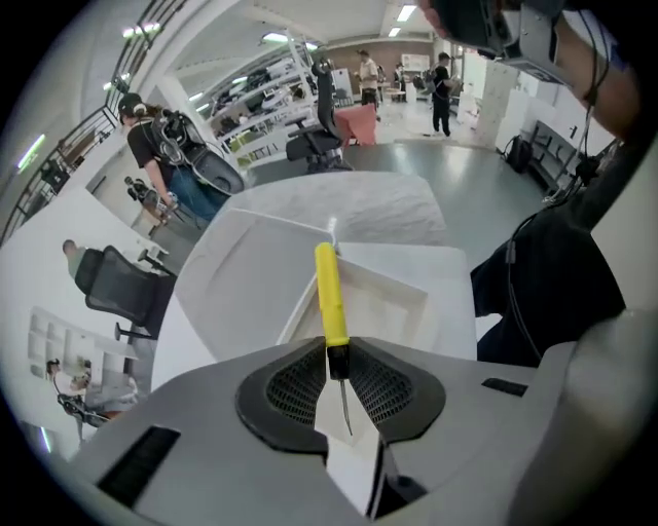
The estimated depth of the spot at pixel [350, 216] from the camera is 30.2 centimeters.
Of the spot at pixel [251, 194] and the spot at pixel [306, 213], the more distant from the viewpoint is the spot at pixel [251, 194].
Out of the spot at pixel [348, 198] and the spot at pixel [307, 136], closest to the camera is the spot at pixel [348, 198].
Measured point to point, the spot at pixel [306, 213] and the spot at pixel [440, 189] are 160.9 centimeters apart.
From the viewpoint of this photo, the spot at pixel [329, 193] is 34.3 centimeters away.
The photo places the spot at pixel [440, 189] at a depth of 130.2 centimeters.
The vector from the spot at pixel [329, 193] to the spot at pixel [350, 216] has a length of 8.9 centimeters.
Going straight from the spot at pixel [251, 194] to the spot at pixel [348, 198] covers 33.4 centimeters.
